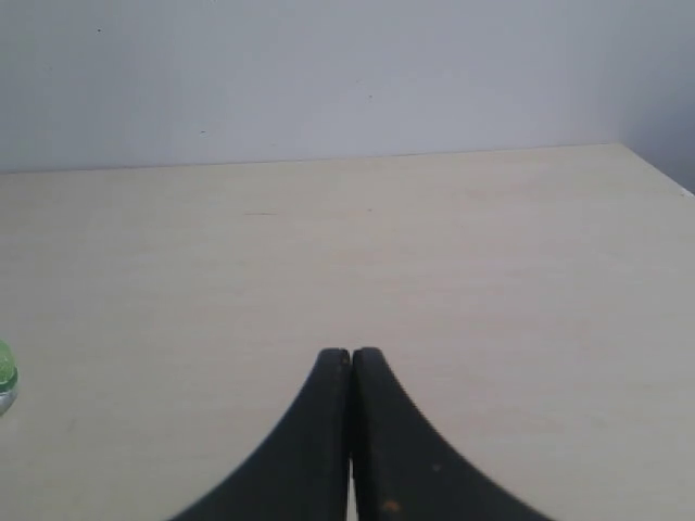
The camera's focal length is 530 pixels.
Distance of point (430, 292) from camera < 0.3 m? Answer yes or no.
no
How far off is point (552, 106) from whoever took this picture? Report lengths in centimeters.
68.2 cm
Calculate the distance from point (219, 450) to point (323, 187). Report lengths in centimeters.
35.7 cm
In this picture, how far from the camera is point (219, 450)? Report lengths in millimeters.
323 mm
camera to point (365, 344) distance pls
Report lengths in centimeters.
39.7 cm
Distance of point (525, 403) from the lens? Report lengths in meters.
0.349 m
